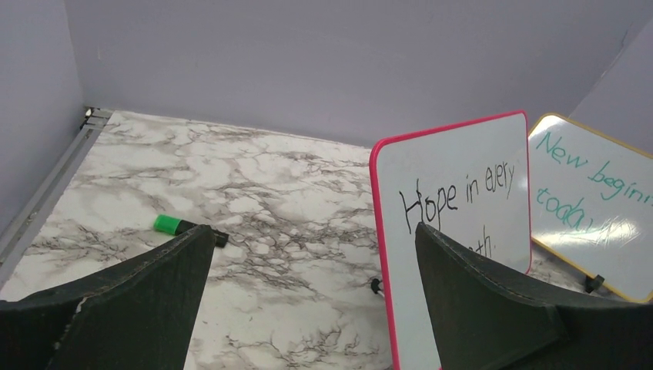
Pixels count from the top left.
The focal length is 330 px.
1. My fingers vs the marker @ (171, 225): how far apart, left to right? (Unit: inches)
8.7 in left
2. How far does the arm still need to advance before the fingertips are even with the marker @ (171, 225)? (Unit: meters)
0.189 m
